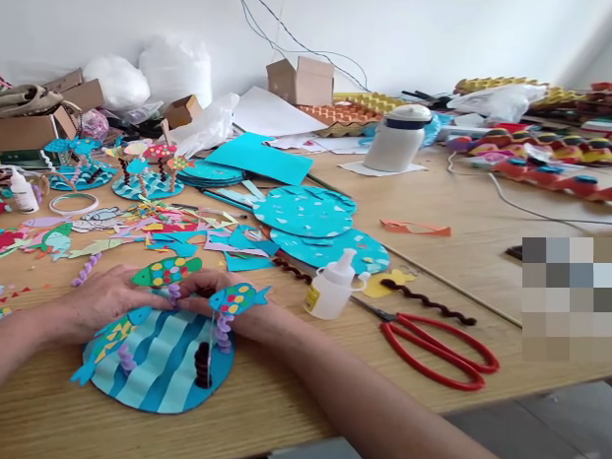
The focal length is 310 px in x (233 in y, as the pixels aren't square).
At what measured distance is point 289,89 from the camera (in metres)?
1.149

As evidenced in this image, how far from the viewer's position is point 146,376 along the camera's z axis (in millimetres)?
263

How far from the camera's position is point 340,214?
23.43 inches

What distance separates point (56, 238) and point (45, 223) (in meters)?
0.063

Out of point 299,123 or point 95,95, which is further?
point 299,123

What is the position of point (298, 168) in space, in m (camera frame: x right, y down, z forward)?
(-0.008, -0.174, 0.741)

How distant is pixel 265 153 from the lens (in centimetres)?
75.8

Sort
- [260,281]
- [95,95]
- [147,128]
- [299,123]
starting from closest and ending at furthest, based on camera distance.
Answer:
[260,281]
[95,95]
[147,128]
[299,123]

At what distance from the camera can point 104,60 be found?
759 millimetres

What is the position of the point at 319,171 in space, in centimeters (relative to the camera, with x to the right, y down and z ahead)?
(3.7, -17.7, 80.7)

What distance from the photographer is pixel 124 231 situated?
0.432 m

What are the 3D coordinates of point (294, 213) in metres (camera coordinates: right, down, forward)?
(-0.015, -0.035, 0.572)

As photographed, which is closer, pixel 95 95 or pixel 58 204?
pixel 58 204

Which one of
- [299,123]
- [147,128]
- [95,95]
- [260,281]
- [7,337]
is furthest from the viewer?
[299,123]

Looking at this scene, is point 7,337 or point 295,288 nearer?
point 7,337

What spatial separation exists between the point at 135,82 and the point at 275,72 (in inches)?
21.70

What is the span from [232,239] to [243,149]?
0.391 m

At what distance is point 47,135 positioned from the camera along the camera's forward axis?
477mm

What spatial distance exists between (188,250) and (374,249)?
0.839ft

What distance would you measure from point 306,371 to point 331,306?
3.92 inches

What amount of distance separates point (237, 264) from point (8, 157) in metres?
0.586

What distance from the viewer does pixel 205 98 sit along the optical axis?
975mm

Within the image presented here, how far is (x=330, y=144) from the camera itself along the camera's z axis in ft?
3.226
